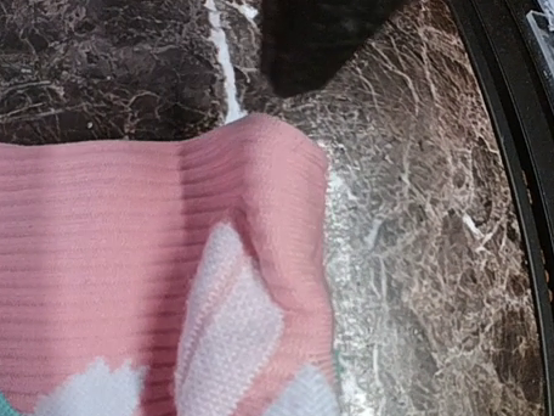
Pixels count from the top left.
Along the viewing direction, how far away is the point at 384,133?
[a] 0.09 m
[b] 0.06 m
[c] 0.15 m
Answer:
[c]
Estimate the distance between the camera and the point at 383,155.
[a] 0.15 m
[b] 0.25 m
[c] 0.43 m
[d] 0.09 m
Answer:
[a]
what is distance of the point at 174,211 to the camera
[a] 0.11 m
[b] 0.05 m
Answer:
[a]
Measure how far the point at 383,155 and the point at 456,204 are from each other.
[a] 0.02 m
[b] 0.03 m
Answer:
[b]
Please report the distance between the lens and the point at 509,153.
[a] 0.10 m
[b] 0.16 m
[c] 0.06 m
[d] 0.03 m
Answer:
[b]
